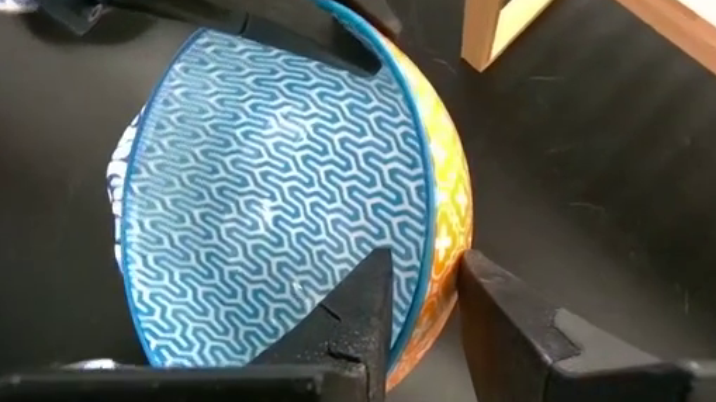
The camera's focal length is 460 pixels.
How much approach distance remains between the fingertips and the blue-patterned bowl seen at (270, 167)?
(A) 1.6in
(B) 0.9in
A
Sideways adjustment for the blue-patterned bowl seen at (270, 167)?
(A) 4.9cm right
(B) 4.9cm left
B
